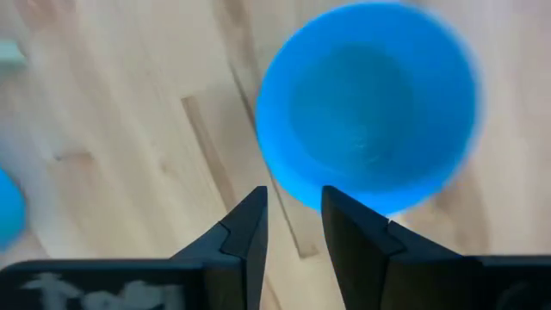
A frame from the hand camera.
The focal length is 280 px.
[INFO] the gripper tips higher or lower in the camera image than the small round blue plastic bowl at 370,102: lower
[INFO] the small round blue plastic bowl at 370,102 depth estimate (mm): 196
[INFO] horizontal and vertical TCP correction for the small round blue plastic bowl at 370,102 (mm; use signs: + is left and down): (-57, -20)
